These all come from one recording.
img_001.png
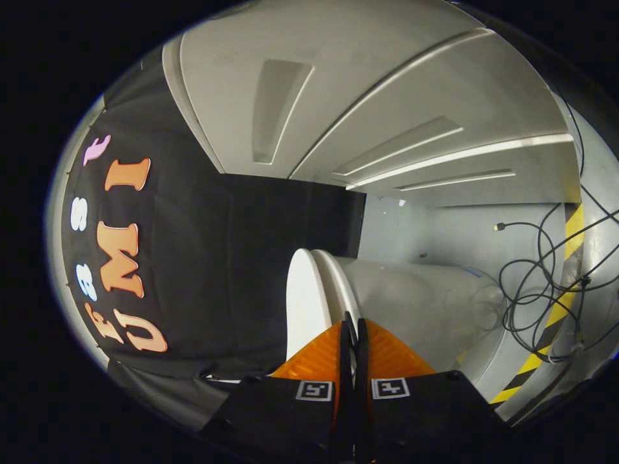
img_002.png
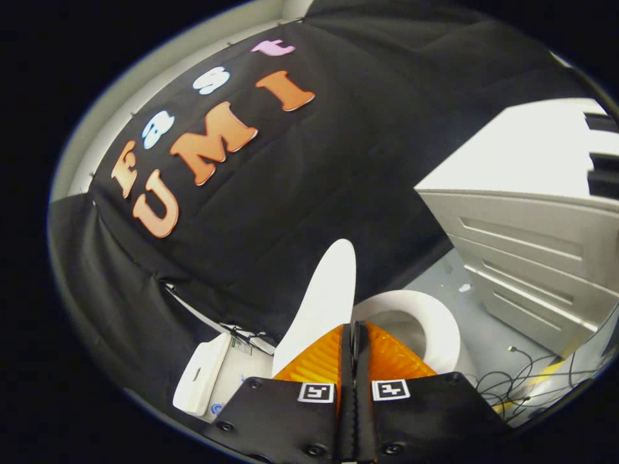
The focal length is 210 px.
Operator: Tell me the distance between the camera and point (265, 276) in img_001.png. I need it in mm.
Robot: From where the picture was taken, point (265, 276) in img_001.png is about 996mm away.
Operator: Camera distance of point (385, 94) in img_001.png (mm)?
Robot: From the look of it, point (385, 94) in img_001.png is 90mm from the camera.
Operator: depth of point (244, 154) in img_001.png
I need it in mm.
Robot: Point (244, 154) in img_001.png sits 247mm from the camera.
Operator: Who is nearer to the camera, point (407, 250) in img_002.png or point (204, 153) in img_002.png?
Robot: Comparing how far point (407, 250) in img_002.png and point (204, 153) in img_002.png are from the camera, the nearer is point (204, 153) in img_002.png.
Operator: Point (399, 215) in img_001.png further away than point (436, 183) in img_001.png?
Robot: Yes.
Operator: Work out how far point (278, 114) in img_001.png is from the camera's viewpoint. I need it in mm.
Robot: Seen from the camera, point (278, 114) in img_001.png lies at a depth of 140mm.
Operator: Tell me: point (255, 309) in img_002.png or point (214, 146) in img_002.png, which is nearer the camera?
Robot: Of point (214, 146) in img_002.png and point (255, 309) in img_002.png, the one nearer the lens is point (214, 146) in img_002.png.
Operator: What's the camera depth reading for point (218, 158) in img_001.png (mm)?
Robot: The camera is separated from point (218, 158) in img_001.png by 255mm.
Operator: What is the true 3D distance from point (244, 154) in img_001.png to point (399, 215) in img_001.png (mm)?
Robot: The 3D distance between point (244, 154) in img_001.png and point (399, 215) in img_001.png comes to 549mm.
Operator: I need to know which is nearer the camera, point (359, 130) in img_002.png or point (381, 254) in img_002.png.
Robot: Of point (359, 130) in img_002.png and point (381, 254) in img_002.png, the lower depth value goes to point (359, 130) in img_002.png.
